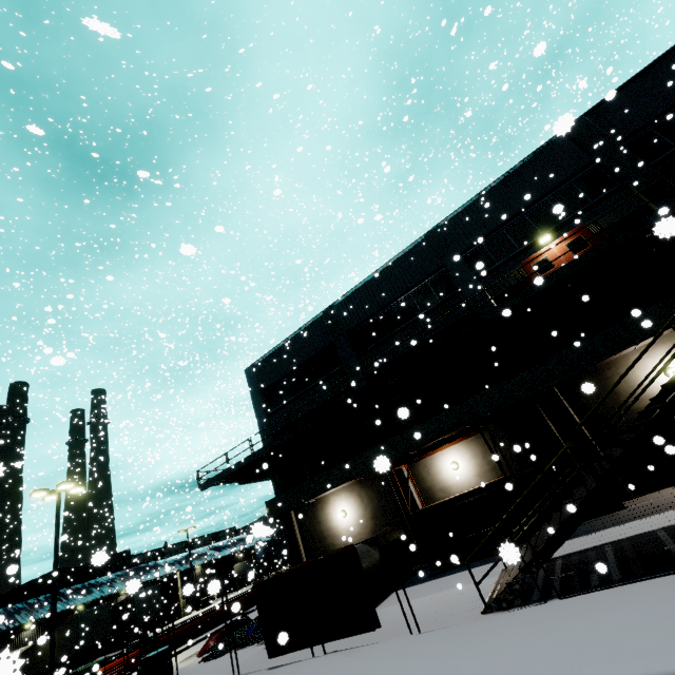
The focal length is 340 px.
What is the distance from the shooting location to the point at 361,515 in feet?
59.8

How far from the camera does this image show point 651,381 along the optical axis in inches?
279

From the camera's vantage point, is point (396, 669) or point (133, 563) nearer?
point (396, 669)

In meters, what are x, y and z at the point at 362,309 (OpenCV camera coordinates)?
(1.55, -1.75, 21.16)

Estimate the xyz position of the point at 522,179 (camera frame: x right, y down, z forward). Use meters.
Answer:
(9.52, -8.11, 17.36)

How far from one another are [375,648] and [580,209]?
1843 centimetres

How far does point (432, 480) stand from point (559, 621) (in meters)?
10.9

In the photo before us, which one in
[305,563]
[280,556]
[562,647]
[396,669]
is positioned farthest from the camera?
[280,556]

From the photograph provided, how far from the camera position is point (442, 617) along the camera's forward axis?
340 inches

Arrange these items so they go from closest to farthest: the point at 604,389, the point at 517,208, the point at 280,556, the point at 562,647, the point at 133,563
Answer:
the point at 562,647 → the point at 604,389 → the point at 517,208 → the point at 133,563 → the point at 280,556

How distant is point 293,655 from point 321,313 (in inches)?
662

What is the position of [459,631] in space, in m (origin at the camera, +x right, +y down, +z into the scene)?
(2.56, 6.16, 7.08)

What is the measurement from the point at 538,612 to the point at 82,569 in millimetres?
58625

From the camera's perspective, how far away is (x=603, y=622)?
5273mm

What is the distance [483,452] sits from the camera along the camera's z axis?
15.6 m

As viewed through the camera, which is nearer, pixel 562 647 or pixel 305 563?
pixel 562 647

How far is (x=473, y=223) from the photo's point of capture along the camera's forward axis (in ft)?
60.2

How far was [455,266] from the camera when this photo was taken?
59.5 ft

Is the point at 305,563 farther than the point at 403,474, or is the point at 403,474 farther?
the point at 403,474

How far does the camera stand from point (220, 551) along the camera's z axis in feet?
203

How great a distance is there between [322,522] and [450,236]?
17.8m

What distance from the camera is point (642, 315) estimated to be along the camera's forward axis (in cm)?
1245

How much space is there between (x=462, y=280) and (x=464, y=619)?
560 inches
